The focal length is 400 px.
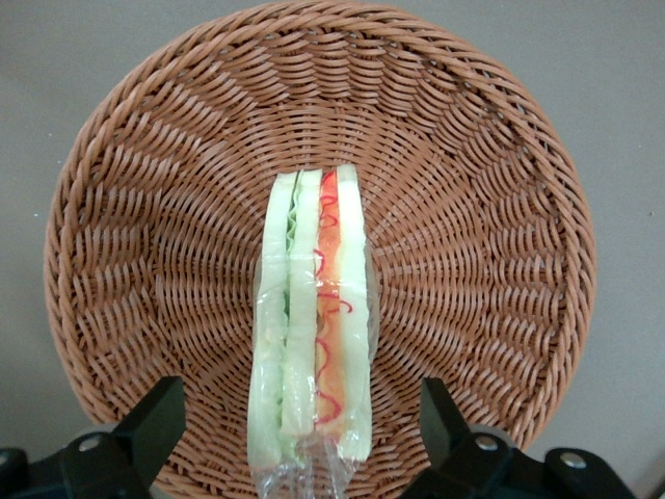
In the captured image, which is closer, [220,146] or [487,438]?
[487,438]

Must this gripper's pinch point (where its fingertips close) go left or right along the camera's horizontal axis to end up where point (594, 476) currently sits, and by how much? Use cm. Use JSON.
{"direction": "right", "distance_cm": 7.1}

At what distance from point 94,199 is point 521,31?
270mm

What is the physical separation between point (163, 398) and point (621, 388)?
30.2cm

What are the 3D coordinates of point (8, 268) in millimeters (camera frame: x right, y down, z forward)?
(-217, 9, 266)

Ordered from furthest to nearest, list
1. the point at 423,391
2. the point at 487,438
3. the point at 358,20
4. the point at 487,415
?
1. the point at 487,415
2. the point at 358,20
3. the point at 423,391
4. the point at 487,438

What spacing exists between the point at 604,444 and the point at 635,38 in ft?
0.893

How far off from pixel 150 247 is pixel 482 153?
209 mm

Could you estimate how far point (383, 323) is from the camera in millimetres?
255

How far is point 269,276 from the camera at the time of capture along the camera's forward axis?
0.187 meters

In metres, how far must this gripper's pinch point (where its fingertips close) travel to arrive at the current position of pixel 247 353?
0.108

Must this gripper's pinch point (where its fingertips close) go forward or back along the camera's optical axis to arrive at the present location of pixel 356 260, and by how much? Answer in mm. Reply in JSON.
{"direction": "forward", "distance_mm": 27}

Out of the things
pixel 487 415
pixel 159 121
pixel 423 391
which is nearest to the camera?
pixel 423 391

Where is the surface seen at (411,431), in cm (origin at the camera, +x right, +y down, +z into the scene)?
(5.0, 11.5, 26.1)

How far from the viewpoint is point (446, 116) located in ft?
0.734

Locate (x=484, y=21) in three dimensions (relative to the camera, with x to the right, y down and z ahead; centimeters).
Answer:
(9.2, -14.4, 24.7)

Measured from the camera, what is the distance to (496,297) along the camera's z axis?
0.254 m

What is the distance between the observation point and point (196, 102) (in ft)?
0.720

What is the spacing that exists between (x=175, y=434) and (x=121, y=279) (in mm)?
134

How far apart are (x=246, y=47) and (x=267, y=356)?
0.150 meters

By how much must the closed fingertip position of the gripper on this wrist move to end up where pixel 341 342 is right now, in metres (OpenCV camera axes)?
(0.015, -0.016, 0.006)

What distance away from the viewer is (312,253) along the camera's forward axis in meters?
0.191

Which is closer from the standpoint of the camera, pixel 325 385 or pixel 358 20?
pixel 325 385

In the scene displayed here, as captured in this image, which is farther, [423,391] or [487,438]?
[423,391]

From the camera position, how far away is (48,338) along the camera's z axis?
27.3 centimetres

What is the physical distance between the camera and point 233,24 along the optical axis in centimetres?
19.4

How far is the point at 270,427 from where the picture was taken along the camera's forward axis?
150mm
